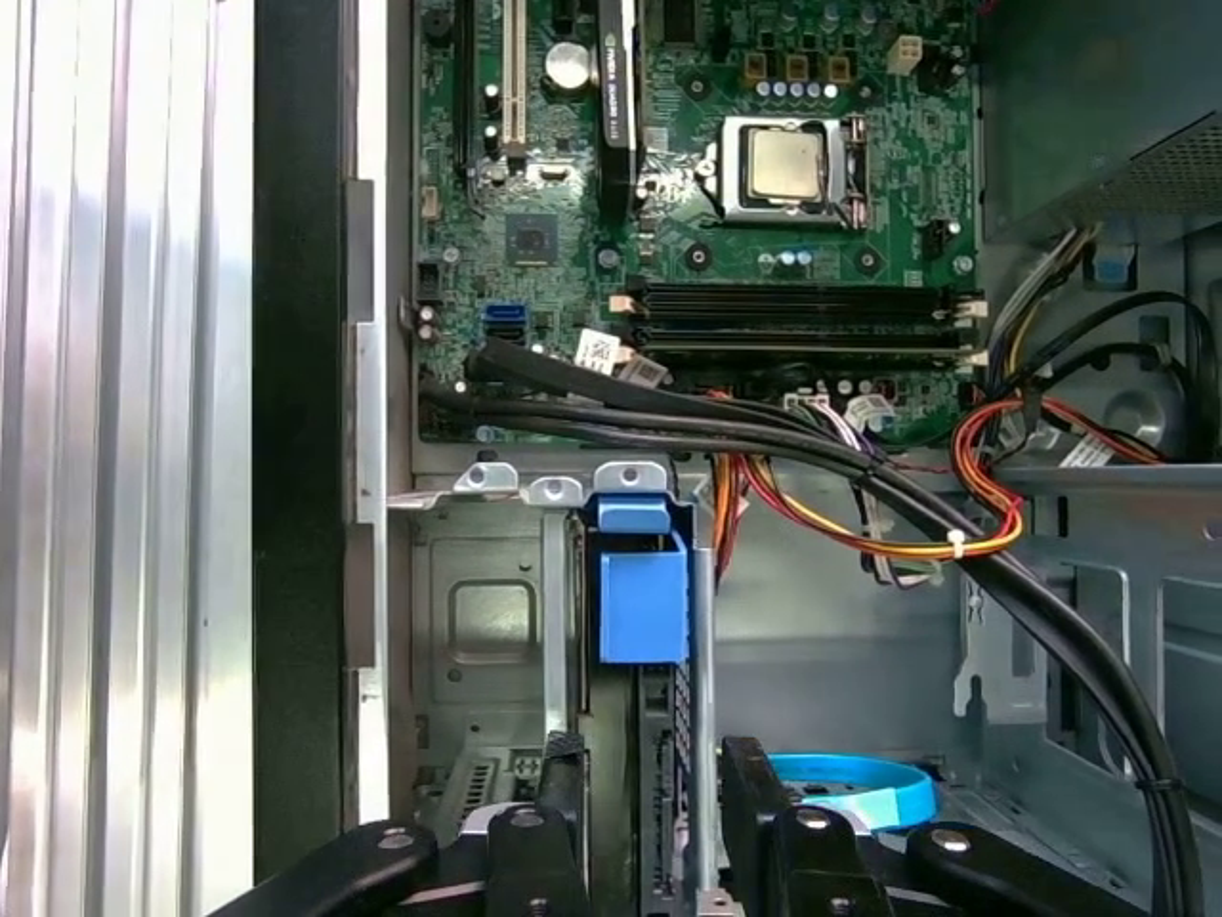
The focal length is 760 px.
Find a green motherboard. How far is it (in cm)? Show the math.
Position in the image: (520, 230)
Opposite edges: (417, 192), (974, 192)
Span in the image = 974 - 417 = 557 px
Physical span ≈ 24.6 cm
Depth = focal length × physical span / span in the image = 760 × 24.6 / 557 = 33.6 cm
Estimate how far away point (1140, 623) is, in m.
0.240
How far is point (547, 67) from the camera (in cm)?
31.7
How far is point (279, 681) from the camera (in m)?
0.159
